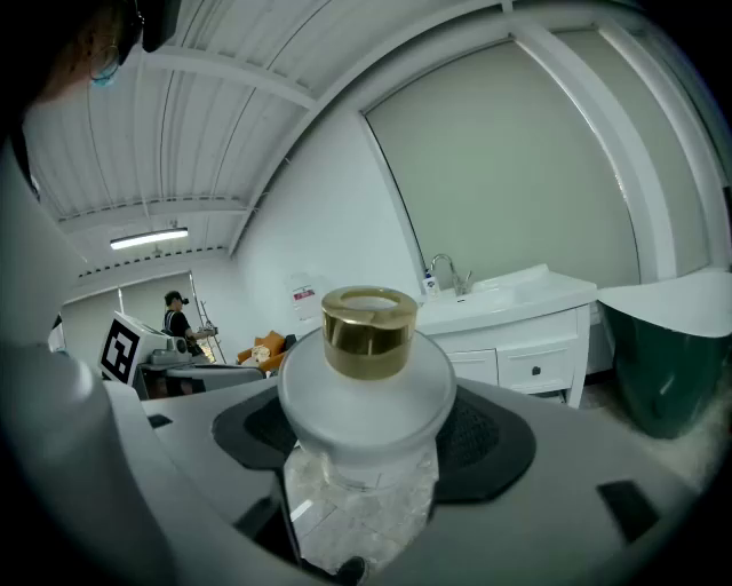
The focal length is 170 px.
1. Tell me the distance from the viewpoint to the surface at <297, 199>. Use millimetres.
1756 millimetres
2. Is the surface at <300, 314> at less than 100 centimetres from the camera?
No
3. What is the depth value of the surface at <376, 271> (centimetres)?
132.8 centimetres
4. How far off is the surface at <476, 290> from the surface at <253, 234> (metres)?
3.395 metres
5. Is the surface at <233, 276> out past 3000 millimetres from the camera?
Yes
